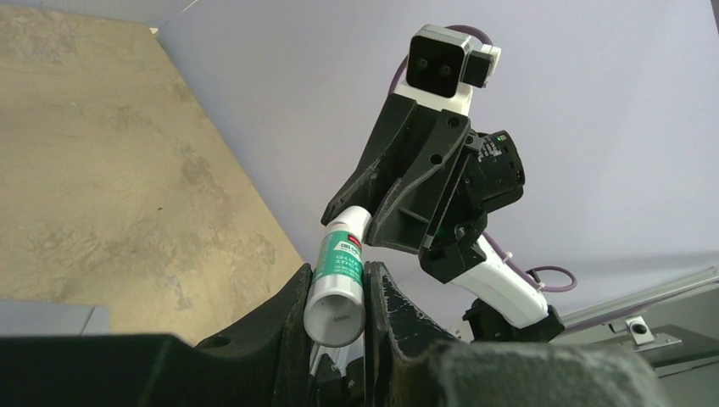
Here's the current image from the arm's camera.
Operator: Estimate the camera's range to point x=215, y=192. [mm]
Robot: About 703 mm
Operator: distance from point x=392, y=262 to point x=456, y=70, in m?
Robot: About 0.683 m
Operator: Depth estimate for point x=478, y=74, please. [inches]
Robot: About 10.6 in
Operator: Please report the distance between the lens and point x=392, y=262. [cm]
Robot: About 90.5 cm
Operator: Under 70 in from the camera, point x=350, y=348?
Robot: Yes
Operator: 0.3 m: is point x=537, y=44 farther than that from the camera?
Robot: Yes
